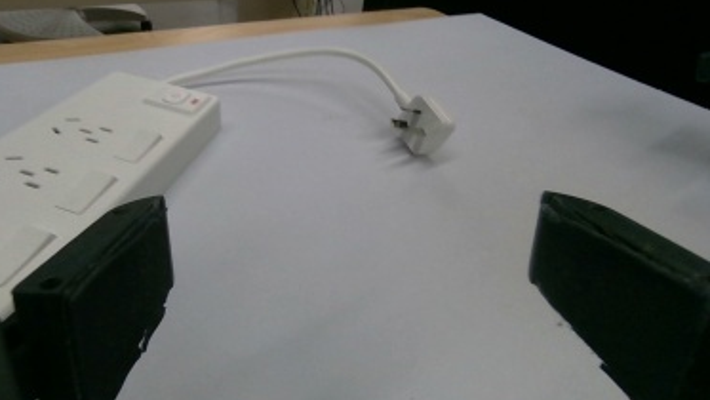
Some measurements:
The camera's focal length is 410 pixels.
If the arm carries something sideways from the plug at column 425, row 126 to the white power strip at column 99, row 155, which direction does it move across the picture, right or left? Left
Split the photo with one vertical cut so the white power strip at column 99, row 155 and the plug at column 425, row 126 land in different parts: is the white power strip at column 99, row 155 in the right or left part? Left
